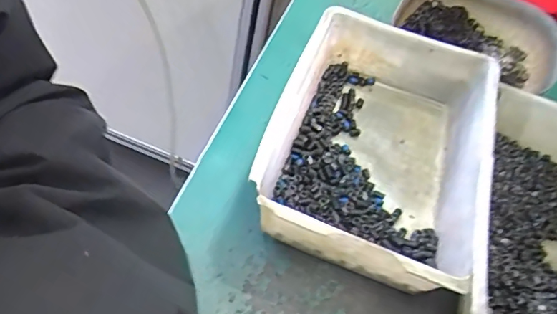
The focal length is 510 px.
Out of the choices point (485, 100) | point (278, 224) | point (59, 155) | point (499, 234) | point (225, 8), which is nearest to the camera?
point (59, 155)

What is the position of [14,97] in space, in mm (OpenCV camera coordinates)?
(-143, -32, 276)

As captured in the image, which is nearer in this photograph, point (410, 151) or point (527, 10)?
point (410, 151)

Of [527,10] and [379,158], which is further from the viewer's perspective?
[527,10]

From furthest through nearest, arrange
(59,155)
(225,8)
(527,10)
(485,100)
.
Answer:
(225,8) > (527,10) > (485,100) > (59,155)

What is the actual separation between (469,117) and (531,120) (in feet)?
0.158

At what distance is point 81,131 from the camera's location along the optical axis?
0.281m

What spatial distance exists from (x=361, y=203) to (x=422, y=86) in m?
0.134

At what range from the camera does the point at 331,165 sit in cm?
36.2

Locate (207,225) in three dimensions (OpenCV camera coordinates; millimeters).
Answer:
(-48, 46, 343)

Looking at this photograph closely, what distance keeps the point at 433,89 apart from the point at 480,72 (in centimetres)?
4.1

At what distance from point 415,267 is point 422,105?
185 mm

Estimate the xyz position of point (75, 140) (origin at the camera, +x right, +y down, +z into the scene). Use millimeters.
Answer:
(-107, -8, 269)

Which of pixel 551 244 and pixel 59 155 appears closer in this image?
pixel 59 155

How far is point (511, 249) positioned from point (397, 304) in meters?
0.085

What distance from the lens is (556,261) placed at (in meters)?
0.347

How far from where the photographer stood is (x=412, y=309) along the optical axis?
32.0 centimetres

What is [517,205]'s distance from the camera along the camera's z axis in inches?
14.29

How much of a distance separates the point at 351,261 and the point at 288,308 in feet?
0.156

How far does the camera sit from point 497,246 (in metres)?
0.334

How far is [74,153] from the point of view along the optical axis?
260 millimetres

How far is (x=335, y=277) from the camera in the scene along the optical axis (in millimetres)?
327

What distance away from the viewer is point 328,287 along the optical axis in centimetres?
32.2
